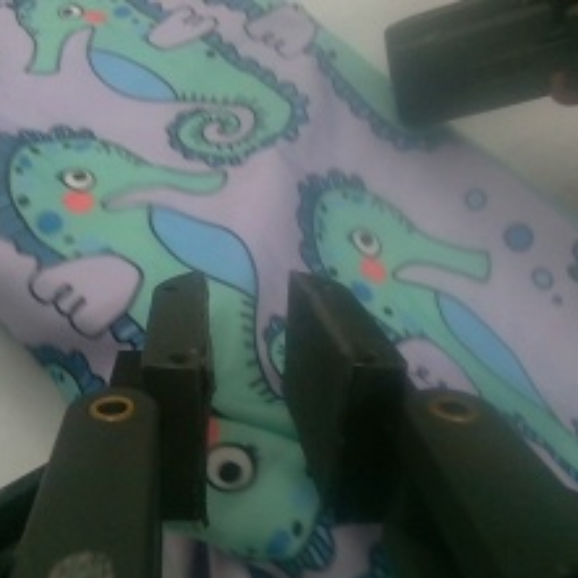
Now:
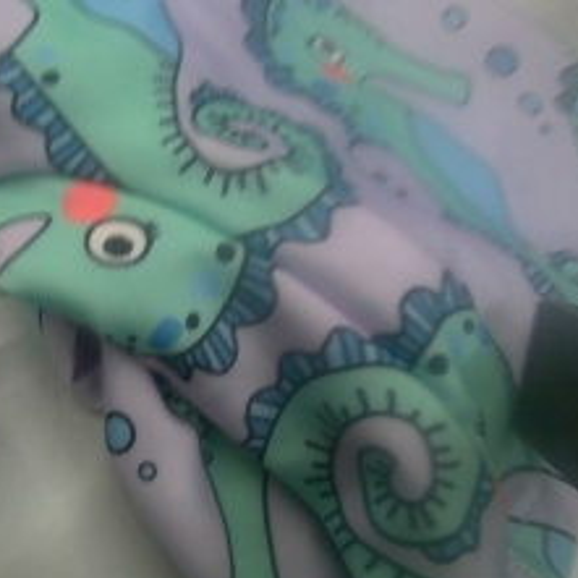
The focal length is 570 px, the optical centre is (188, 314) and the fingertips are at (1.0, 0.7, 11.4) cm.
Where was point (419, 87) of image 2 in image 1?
[445, 269]
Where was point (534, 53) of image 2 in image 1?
[548, 228]
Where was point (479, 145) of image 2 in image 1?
[501, 320]
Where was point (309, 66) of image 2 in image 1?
[349, 267]
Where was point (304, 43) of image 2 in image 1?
[346, 241]
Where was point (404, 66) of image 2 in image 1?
[431, 249]
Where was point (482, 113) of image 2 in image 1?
[501, 288]
